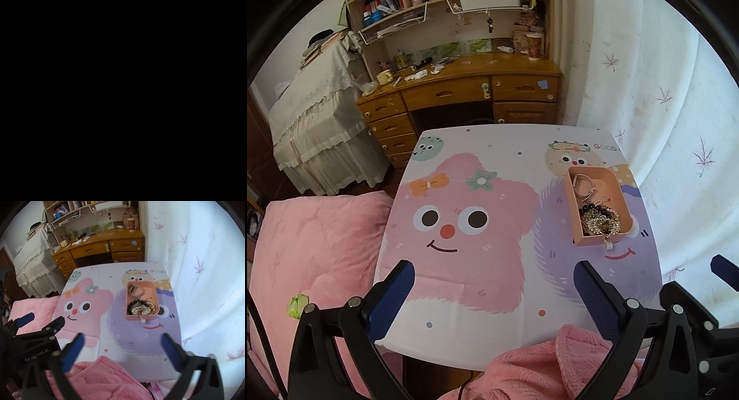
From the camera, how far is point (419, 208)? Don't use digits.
Forty-four centimetres
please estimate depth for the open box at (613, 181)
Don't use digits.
Thirty-nine centimetres
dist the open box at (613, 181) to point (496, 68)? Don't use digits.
Seventy-six centimetres
